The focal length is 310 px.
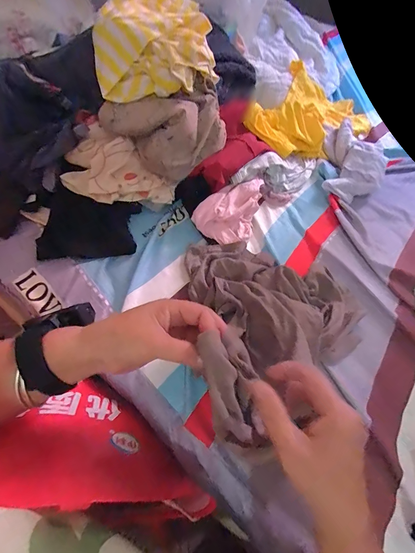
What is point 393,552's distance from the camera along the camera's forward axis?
0.30 metres

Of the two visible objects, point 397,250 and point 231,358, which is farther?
point 397,250

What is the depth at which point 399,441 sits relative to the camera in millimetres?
363

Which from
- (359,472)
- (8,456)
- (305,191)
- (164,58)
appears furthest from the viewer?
(305,191)

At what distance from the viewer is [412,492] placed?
324mm

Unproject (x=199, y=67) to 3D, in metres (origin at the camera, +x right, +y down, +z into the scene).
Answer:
(-0.011, -0.306, 0.446)

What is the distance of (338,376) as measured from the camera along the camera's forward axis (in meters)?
0.39

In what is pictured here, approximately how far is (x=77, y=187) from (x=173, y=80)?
0.22m

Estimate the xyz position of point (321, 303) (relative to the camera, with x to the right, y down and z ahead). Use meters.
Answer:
(0.162, 0.038, 0.432)

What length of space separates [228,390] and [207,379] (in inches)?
0.86

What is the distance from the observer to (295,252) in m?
0.52

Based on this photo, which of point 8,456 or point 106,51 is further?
point 106,51

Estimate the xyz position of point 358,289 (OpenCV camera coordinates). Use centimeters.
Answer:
(23.1, 2.0, 46.8)

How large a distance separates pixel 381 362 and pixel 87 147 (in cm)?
53.7

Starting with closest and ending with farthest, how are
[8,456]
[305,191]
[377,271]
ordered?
[8,456]
[377,271]
[305,191]

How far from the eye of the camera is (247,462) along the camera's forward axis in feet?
1.10

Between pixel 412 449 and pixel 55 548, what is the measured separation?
0.38 metres

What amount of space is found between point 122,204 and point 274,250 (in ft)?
0.88

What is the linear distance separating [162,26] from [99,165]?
0.22m

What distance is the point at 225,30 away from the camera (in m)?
0.62

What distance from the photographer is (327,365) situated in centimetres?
39.8

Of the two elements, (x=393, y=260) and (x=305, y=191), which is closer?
(x=393, y=260)

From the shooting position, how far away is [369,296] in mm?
462
